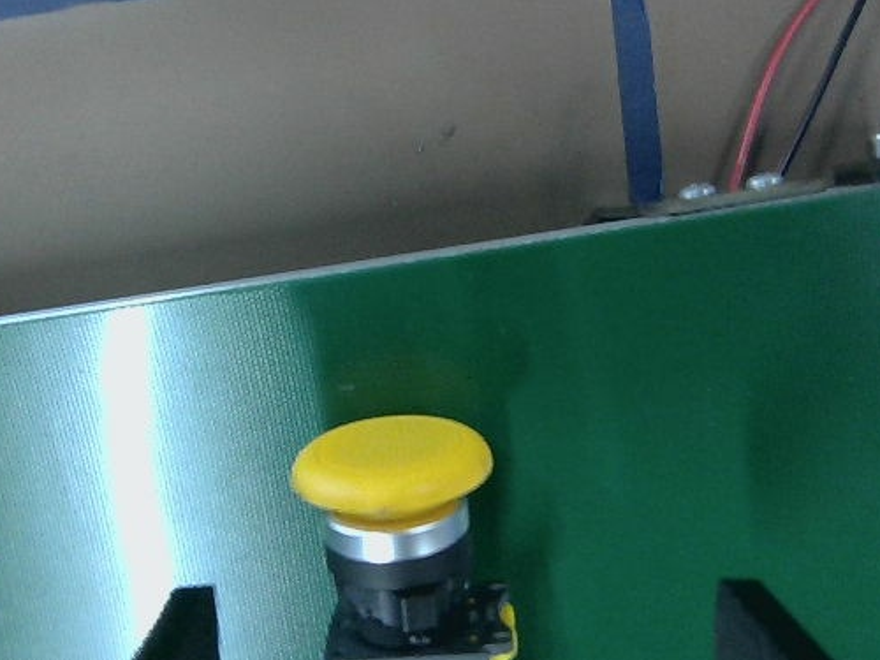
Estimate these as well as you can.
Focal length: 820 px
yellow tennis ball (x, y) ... yellow tennis ball not found
